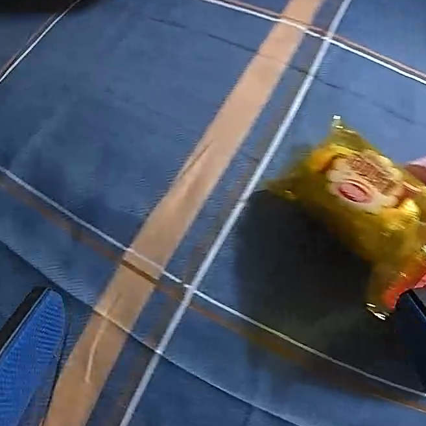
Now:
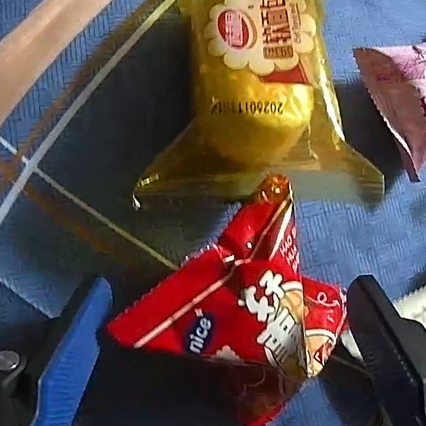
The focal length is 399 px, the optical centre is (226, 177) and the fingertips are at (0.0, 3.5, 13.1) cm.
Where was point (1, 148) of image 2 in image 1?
[169, 280]
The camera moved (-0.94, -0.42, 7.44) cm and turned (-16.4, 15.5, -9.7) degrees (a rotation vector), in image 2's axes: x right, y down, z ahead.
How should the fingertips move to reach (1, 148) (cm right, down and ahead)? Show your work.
Same point in image 1: (169, 280)
Lens distortion: too large to triangulate
Depth by eye: about 13.4 cm
Right of the camera: about -8.5 cm
Down from the camera: about -1.1 cm
Offset = (right, down, depth) - fingertips = (-8.5, -1.1, 13.4) - (0.0, 3.5, 13.1) = (-8.5, -4.6, 0.3) cm
Between the fingers? no
